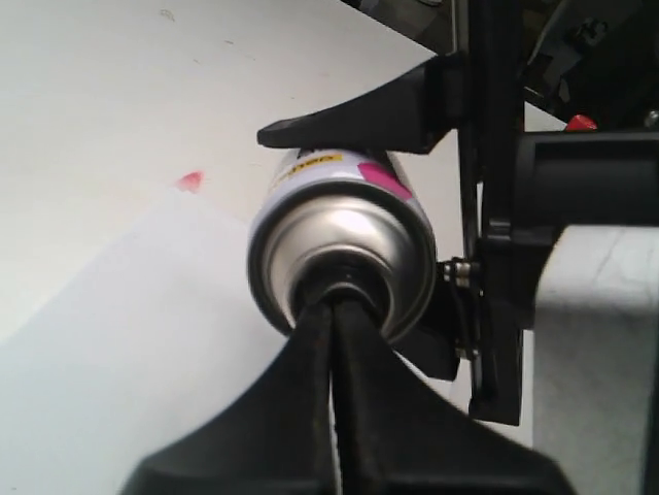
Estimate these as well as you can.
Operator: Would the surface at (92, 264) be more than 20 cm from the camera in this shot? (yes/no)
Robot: Yes
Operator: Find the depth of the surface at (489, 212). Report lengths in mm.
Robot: 161 mm
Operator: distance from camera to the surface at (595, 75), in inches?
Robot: 62.1 in
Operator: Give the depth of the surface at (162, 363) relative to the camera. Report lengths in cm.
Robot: 27.7 cm
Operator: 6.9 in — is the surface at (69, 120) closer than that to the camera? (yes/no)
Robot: No
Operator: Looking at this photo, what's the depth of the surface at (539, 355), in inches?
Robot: 4.5 in
